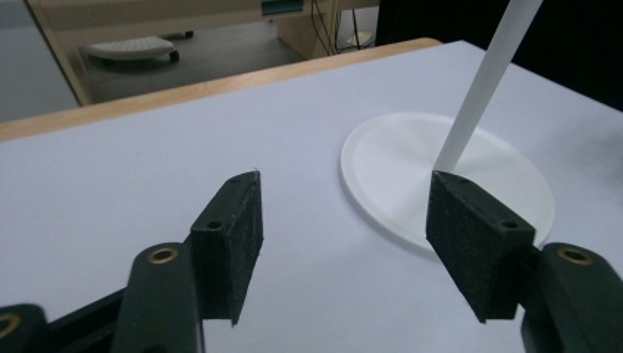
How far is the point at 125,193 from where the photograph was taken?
278 millimetres

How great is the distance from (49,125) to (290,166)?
292mm

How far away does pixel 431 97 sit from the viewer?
0.44 meters

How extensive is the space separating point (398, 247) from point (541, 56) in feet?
3.32

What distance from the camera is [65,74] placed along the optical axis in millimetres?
1102

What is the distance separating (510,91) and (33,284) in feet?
1.93

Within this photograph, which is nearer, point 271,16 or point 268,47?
point 271,16

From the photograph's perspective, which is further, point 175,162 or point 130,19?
point 130,19

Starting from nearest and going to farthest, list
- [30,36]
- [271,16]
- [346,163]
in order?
[346,163] < [30,36] < [271,16]

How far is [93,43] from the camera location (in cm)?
111.3

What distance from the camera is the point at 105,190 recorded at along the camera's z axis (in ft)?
0.91

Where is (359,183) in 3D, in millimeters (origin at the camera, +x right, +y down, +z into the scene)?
(45, 7, 293)

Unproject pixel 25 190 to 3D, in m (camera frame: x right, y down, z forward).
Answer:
(-0.246, 0.013, 0.273)

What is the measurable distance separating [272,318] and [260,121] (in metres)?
0.23

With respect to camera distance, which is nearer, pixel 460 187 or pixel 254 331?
pixel 460 187

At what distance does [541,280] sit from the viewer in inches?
2.47

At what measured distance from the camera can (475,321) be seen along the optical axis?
0.709 feet

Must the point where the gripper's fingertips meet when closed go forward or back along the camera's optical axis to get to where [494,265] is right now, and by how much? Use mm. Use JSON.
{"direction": "back", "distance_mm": 42}

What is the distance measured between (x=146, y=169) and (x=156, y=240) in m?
0.09

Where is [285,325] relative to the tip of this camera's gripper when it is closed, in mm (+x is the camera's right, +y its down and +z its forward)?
(-26, 90, 93)

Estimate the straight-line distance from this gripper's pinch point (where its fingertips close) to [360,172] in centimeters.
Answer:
19.4

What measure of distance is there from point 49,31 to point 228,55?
87.4 centimetres

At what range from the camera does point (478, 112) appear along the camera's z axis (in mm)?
267

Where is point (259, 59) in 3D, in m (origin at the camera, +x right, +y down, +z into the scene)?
(-0.281, -0.644, 1.759)

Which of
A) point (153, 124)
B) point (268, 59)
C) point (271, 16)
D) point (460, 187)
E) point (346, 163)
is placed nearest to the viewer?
point (460, 187)

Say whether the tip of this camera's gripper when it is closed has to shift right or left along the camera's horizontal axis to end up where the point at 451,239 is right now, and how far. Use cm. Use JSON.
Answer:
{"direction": "right", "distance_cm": 2.8}

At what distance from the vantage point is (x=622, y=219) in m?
0.30
